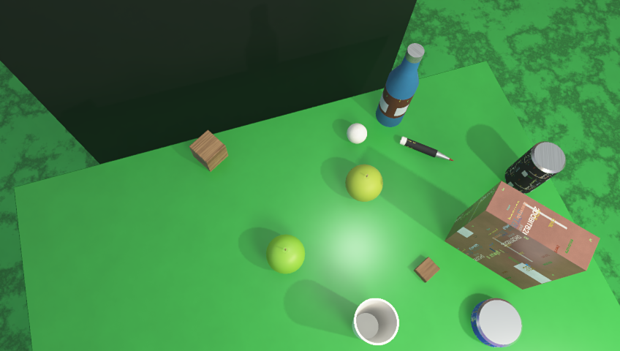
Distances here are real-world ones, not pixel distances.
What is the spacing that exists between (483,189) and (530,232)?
10.12 inches

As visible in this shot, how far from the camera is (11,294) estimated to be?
1.484m

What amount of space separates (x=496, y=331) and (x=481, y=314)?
3.8 cm

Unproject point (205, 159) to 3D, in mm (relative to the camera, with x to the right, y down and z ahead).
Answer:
(-206, -32, 914)

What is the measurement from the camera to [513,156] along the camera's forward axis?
1.003 meters

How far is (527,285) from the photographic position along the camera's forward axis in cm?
87.0

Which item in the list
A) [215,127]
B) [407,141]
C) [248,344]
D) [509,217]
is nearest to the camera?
[509,217]

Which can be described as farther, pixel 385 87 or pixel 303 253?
pixel 385 87

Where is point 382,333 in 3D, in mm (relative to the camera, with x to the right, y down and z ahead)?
(127, 276, 813)

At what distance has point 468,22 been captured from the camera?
6.444 ft

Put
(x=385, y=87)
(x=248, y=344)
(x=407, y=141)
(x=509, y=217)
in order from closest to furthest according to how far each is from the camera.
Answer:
(x=509, y=217)
(x=248, y=344)
(x=385, y=87)
(x=407, y=141)

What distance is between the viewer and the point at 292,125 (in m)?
1.007

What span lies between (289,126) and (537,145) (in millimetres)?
493

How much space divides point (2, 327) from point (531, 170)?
156.0 centimetres

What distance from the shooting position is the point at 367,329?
2.806 ft

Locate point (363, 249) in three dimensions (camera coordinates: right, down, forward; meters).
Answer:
(0.105, 0.145, 0.914)

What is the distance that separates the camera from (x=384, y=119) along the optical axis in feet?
3.258

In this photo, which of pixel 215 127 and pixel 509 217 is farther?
pixel 215 127

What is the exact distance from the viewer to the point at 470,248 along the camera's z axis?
882mm

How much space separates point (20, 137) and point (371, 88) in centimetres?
129.3

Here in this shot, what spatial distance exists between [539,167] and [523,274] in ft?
0.650

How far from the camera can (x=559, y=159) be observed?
869mm

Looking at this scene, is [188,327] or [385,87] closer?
[188,327]
